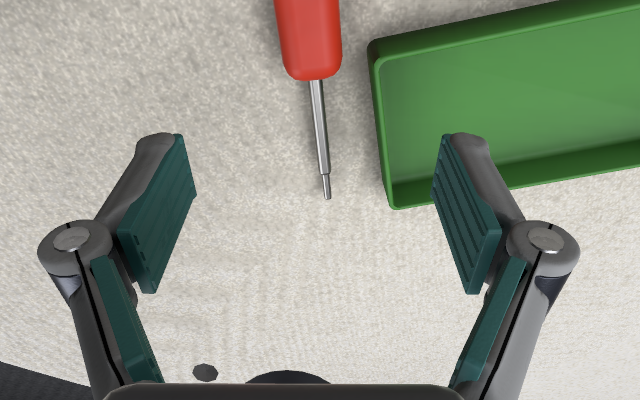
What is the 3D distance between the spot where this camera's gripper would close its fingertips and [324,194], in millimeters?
139

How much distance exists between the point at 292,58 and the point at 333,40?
21 mm

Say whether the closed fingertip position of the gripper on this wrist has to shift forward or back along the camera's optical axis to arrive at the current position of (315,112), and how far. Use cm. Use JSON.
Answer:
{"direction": "forward", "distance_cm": 9.8}

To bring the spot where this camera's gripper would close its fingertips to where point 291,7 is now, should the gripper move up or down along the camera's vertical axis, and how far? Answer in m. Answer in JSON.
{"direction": "up", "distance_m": 0.077}

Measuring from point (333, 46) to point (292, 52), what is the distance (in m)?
0.02

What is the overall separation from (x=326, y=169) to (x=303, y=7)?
9.7 cm

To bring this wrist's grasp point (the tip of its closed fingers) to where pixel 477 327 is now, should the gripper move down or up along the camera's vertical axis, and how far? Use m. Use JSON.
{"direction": "down", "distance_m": 0.032}

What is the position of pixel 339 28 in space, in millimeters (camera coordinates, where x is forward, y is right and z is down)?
(201, 9, -80)

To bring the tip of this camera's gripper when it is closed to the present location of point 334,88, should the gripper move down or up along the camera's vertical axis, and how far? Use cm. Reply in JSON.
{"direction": "up", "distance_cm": 5.5}

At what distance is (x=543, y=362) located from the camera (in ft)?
1.46

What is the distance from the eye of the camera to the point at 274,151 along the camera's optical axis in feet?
0.87

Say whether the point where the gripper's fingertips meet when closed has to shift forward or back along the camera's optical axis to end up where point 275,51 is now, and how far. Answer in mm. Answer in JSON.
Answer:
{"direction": "forward", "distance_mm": 89}

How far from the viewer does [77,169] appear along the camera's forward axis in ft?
0.87

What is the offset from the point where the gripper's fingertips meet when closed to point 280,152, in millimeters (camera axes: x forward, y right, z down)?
(129, -22, -22)

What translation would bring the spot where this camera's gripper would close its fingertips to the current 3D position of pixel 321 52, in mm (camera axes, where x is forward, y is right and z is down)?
(65, 3, -61)

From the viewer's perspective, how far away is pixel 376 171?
0.28m

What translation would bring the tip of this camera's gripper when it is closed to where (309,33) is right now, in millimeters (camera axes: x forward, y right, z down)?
(59, -2, -68)

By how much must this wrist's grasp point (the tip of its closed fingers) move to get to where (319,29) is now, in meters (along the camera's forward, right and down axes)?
(0.058, 0.002, -0.069)

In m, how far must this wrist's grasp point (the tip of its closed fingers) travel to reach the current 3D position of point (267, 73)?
0.12

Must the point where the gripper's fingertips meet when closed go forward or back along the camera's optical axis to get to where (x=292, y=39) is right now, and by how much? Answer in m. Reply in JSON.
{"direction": "forward", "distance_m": 0.061}
